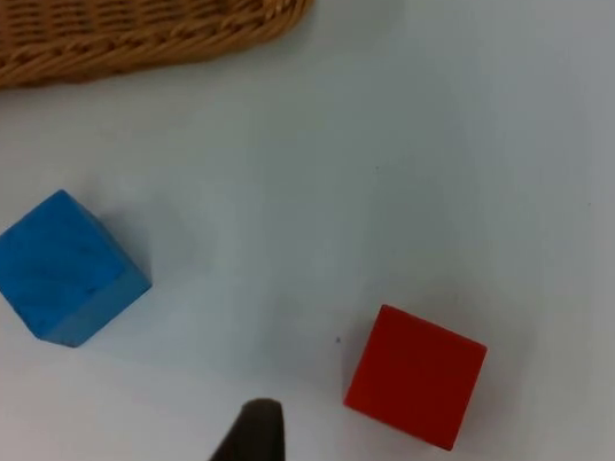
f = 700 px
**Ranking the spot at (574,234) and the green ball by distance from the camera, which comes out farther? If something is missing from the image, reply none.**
none

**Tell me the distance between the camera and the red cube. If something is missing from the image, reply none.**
approximately 28.8 cm

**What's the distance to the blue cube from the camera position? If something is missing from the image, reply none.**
approximately 31.1 cm

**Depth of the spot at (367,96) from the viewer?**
approximately 38.0 cm

